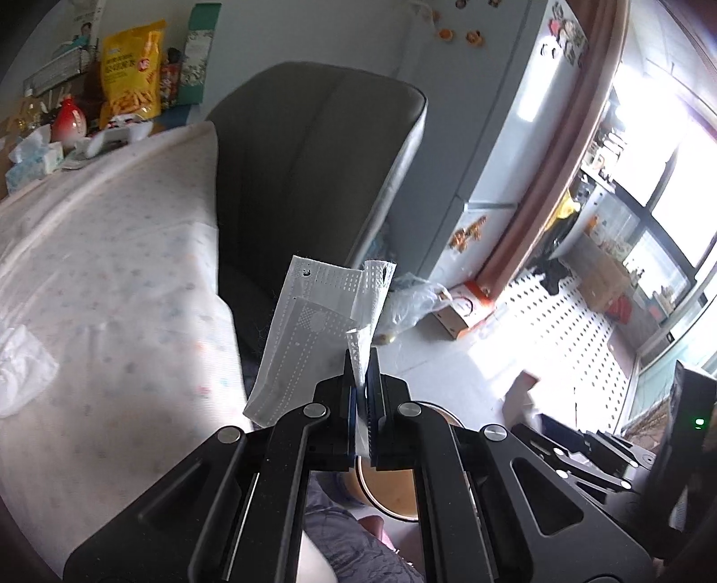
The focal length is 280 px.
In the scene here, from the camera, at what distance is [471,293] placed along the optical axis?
49.97 inches

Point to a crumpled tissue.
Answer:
(22, 372)

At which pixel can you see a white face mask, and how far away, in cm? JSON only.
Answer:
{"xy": [309, 332], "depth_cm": 12.6}

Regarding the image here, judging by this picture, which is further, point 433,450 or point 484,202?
point 484,202

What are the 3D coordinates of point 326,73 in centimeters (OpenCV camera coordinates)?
(-5.8, -38.6, 38.5)

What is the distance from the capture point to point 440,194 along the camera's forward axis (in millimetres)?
897

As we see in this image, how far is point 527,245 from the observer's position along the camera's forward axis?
3.503 ft

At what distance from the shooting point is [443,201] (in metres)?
0.897

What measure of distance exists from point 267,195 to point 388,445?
487mm

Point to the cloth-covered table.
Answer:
(112, 268)

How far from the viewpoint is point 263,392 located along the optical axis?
0.130 metres

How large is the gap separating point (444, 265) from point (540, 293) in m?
1.143

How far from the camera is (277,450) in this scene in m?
0.061

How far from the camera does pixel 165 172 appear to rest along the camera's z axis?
0.286 metres

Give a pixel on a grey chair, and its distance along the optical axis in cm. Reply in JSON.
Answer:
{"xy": [313, 157], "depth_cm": 38.9}

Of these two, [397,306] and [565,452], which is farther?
[397,306]

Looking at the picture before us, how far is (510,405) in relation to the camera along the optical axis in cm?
18.2

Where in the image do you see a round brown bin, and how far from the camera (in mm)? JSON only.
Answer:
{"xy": [390, 489], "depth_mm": 535}

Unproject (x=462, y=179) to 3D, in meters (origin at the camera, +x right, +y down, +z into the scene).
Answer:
(0.339, -0.353, 0.806)

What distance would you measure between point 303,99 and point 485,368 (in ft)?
3.923

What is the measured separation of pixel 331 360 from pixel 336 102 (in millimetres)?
411

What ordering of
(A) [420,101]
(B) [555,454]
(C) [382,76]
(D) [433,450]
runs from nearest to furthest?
(D) [433,450] < (B) [555,454] < (A) [420,101] < (C) [382,76]
